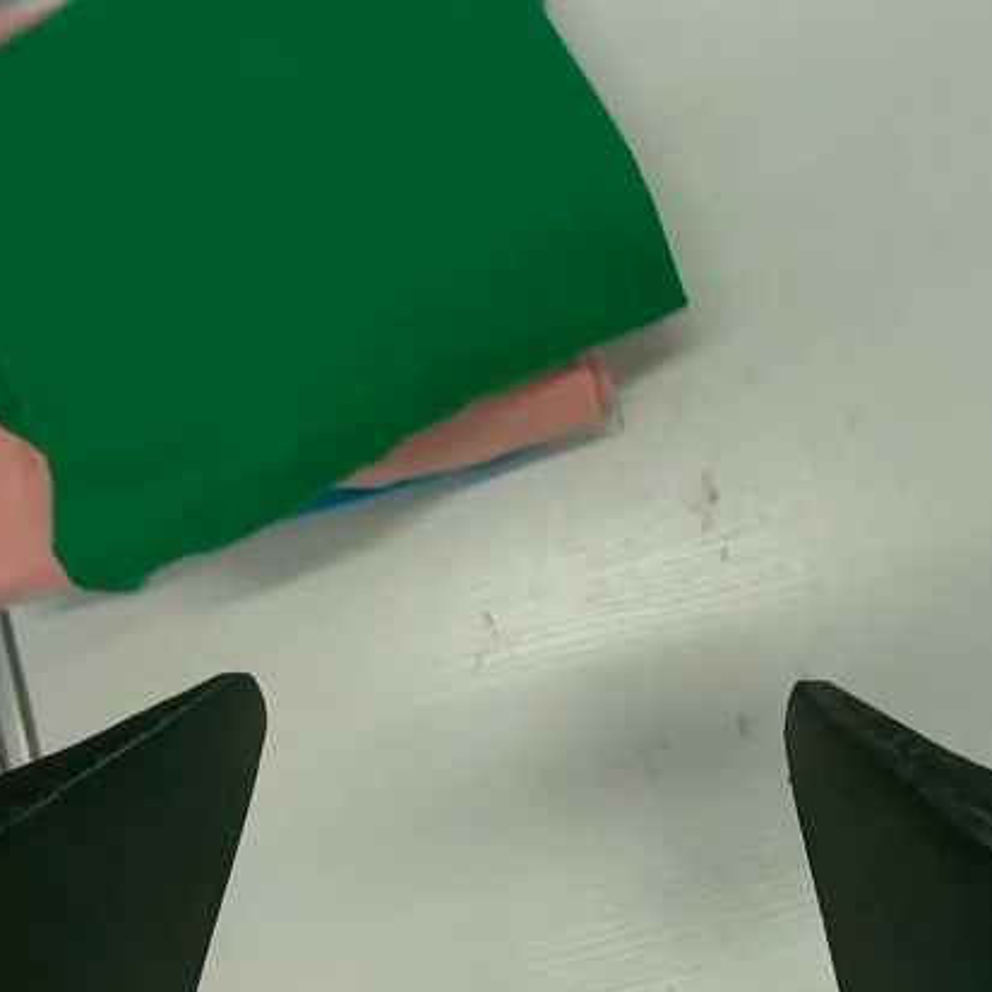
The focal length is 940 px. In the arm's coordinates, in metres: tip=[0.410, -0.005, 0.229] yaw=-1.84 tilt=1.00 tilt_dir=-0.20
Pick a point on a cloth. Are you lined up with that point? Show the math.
Cloth: at (3, 541)
Where the gripper would land, going straight down: (609, 700)
Offset right in the picture ≈ -0.211 m
Offset up in the picture ≈ 0.056 m
Picture right, in the arm's axes = (cos(yaw), sin(yaw)) = (cos(-1.84), sin(-1.84)) = (-0.266, -0.964)
Picture up, in the arm's axes = (-sin(yaw), cos(yaw)) = (0.964, -0.266)
Move = offset right × picture right + offset up × picture up = -0.211 × (-0.266, -0.964) + 0.056 × (0.964, -0.266) = (0.110, 0.189) m
New position = tip + move = (0.410, -0.005) + (0.110, 0.189) = (0.520, 0.184) m
Length of the move = √(0.110² + 0.189²) = 0.219 m
Lined up (within 0.02 m)? 0.219 ≥ 0.02, so no
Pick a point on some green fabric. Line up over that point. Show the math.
Green fabric: at (248, 241)
Where the gripper would land, going straight down: (609, 700)
Offset right in the picture ≈ -0.110 m
Offset up in the picture ≈ 0.147 m
Picture right, in the arm's axes = (cos(yaw), sin(yaw)) = (cos(-1.84), sin(-1.84)) = (-0.266, -0.964)
Picture up, in the arm's axes = (-sin(yaw), cos(yaw)) = (0.964, -0.266)
Move = offset right × picture right + offset up × picture up = -0.110 × (-0.266, -0.964) + 0.147 × (0.964, -0.266) = (0.171, 0.067) m
New position = tip + move = (0.410, -0.005) + (0.171, 0.067) = (0.581, 0.062) m
Length of the move = √(0.171² + 0.067²) = 0.184 m
Lined up to begin with (within 0.02 m)? 0.184 ≥ 0.02, so no
